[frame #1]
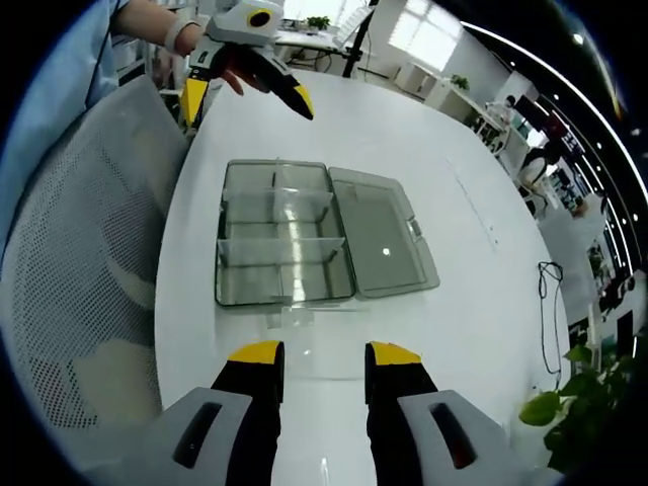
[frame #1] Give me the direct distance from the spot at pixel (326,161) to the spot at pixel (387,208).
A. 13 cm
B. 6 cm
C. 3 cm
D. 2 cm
A
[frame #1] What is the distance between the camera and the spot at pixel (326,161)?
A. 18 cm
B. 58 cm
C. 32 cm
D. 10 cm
C
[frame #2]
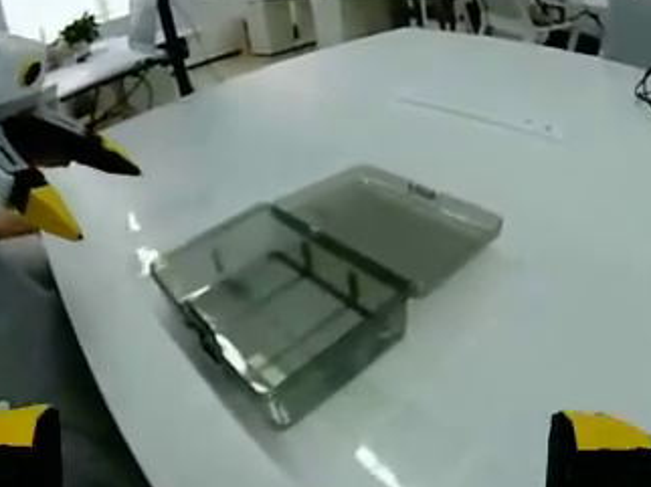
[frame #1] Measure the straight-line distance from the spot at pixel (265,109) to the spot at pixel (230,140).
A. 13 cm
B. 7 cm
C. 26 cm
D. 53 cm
A
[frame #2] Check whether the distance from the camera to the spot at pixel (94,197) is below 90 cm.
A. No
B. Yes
B
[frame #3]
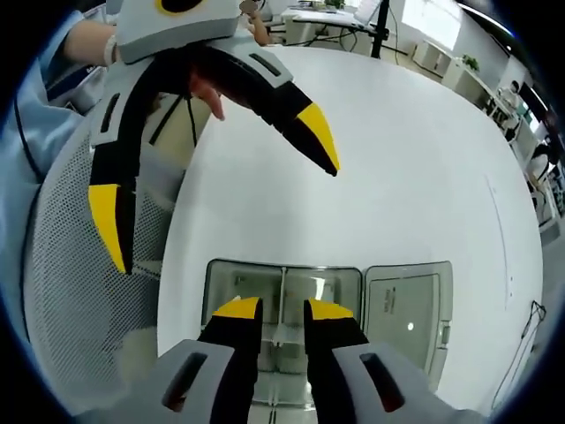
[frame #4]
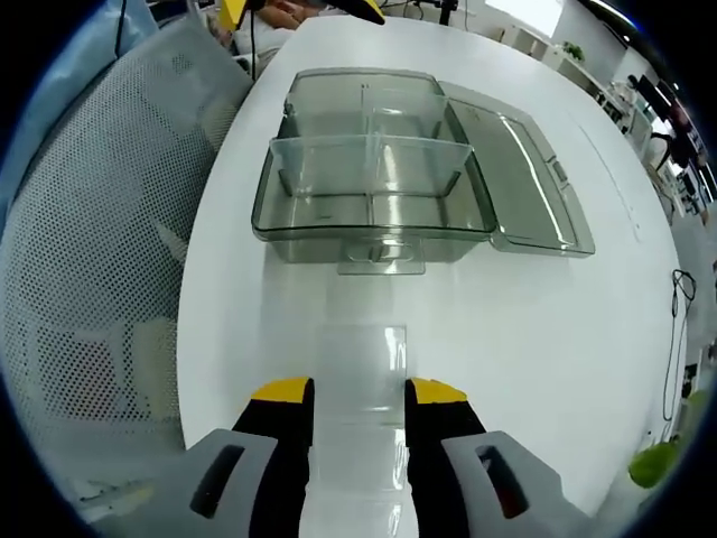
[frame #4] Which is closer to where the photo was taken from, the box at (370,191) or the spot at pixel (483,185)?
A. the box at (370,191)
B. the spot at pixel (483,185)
B
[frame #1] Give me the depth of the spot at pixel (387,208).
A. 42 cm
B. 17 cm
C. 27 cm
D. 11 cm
C
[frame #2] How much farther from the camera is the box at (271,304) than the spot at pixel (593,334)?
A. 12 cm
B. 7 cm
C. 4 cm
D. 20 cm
B
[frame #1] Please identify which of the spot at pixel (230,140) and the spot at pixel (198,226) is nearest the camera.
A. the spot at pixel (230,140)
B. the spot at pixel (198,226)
B
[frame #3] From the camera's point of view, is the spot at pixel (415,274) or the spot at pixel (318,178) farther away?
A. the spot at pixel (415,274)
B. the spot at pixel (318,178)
B
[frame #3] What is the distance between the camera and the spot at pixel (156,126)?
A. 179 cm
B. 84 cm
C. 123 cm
C
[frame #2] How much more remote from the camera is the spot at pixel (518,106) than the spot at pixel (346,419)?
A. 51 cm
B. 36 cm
B
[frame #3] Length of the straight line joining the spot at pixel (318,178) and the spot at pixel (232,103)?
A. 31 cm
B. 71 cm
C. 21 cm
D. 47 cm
C
